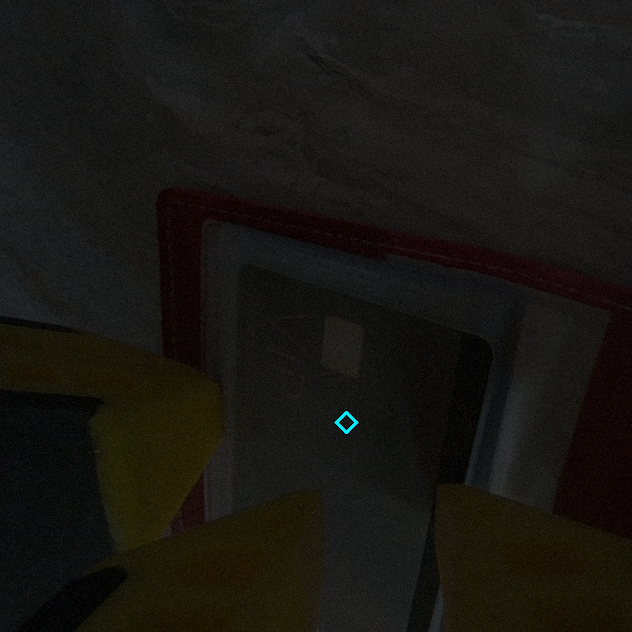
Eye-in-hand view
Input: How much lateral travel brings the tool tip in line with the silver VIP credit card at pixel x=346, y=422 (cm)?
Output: left: 0.7 cm
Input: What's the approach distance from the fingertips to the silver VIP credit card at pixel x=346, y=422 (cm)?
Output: 1.5 cm
